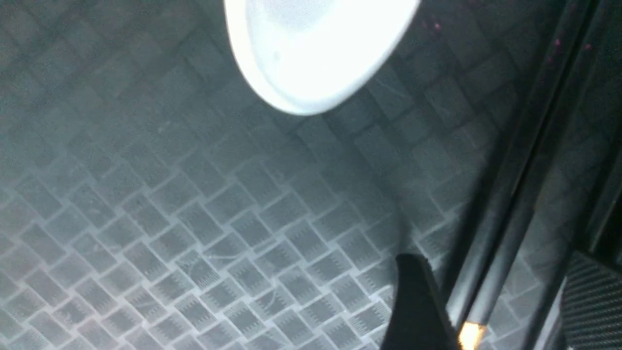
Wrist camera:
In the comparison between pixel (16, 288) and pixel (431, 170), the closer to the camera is pixel (431, 170).
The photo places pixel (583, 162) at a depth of 11.4 centimetres.
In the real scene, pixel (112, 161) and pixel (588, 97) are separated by 12.6 centimetres, point to point.
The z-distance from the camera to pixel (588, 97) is 10.9 centimetres.
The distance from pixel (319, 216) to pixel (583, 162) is 7.1 centimetres.
